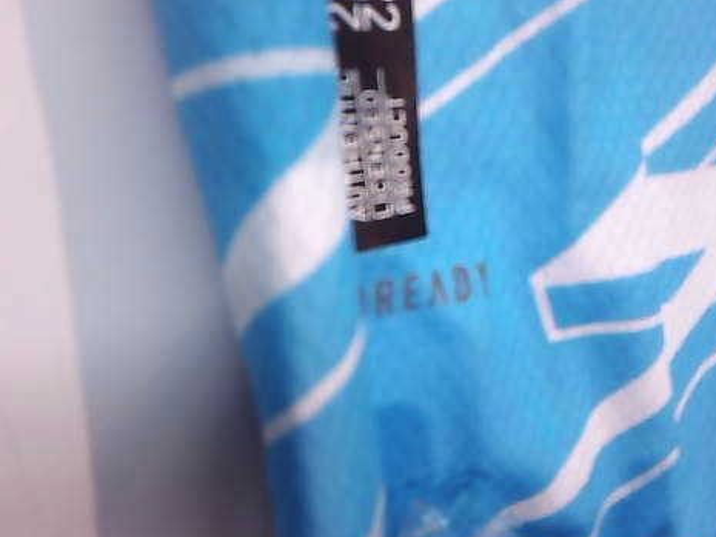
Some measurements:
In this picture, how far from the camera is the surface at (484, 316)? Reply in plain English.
The photo places the surface at (484, 316) at a depth of 10.2 centimetres.
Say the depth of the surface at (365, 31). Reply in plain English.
Relative to the camera, the surface at (365, 31) sits at a depth of 8.7 centimetres.
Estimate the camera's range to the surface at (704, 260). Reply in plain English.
The photo places the surface at (704, 260) at a depth of 12.6 centimetres.
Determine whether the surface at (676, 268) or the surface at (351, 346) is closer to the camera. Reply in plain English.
In the depth comparison of the surface at (676, 268) and the surface at (351, 346), the closer one is the surface at (351, 346).
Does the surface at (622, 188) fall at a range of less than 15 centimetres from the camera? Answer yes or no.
yes
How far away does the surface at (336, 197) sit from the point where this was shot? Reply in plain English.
From where the picture was taken, the surface at (336, 197) is about 7.5 centimetres away.
